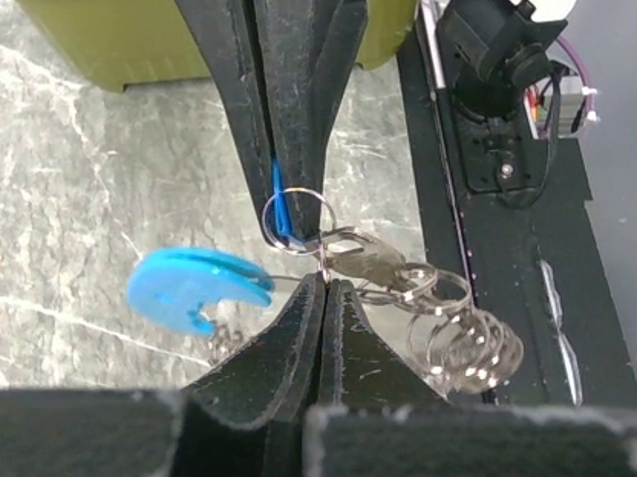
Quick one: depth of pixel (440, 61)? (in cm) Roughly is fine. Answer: roughly 59 cm
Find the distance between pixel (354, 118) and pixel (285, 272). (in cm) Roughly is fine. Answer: roughly 17 cm
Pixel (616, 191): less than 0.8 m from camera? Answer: yes
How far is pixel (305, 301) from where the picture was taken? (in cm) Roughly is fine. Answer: roughly 13 cm
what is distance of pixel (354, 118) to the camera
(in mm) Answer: roughly 575 mm
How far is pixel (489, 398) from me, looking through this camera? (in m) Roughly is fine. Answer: roughly 0.47 m
